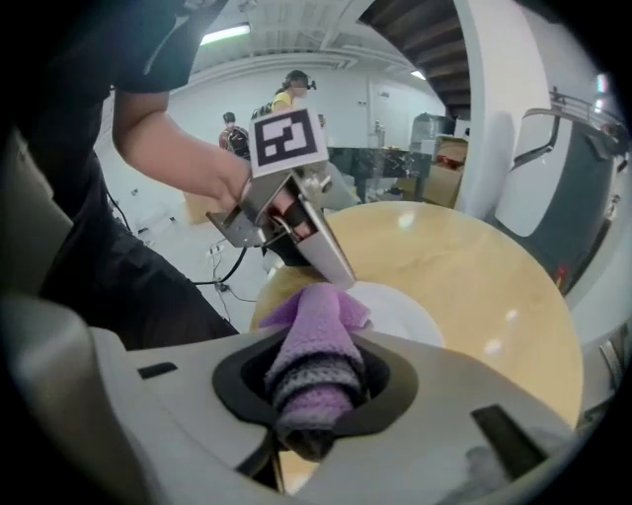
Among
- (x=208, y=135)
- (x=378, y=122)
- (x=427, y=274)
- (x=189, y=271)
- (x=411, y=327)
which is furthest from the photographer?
(x=378, y=122)

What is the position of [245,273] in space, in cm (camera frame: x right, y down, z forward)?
(-61.8, 21.1, 120.6)

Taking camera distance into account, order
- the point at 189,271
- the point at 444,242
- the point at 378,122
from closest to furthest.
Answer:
the point at 444,242, the point at 189,271, the point at 378,122

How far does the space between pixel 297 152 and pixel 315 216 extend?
6.0cm

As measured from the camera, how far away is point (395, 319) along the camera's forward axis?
0.139 metres

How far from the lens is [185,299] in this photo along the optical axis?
0.229 meters

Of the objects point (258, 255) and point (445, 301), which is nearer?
point (445, 301)

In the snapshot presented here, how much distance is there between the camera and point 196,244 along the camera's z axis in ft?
5.425

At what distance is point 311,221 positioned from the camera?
0.145 metres

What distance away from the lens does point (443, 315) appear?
0.435 ft

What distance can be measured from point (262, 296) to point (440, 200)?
1.132 metres

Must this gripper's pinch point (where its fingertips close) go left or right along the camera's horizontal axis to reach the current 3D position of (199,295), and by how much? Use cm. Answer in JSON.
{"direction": "left", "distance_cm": 26.1}

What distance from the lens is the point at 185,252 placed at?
151.8cm

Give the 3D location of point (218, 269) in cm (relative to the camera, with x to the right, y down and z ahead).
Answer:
(-93.1, 19.4, 126.0)

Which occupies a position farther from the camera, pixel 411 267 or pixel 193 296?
pixel 193 296

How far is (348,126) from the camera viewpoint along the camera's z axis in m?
2.360

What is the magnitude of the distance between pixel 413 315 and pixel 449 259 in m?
0.139

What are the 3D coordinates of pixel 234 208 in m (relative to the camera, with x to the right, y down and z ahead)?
(-0.094, -0.046, 0.154)

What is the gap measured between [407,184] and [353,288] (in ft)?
3.819

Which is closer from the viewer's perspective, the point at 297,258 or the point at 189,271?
the point at 297,258

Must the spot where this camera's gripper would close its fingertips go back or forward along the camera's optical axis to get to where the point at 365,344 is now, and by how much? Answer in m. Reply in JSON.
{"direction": "back", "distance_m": 0.039}

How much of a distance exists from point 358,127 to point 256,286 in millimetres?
3226

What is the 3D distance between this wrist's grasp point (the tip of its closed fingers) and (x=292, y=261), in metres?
0.109

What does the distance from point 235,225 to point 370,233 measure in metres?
0.227

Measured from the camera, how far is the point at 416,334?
121 mm

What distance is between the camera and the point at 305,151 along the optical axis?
112mm

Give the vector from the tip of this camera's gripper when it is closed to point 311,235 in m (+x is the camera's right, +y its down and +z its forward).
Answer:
(0.001, -0.067, 0.042)
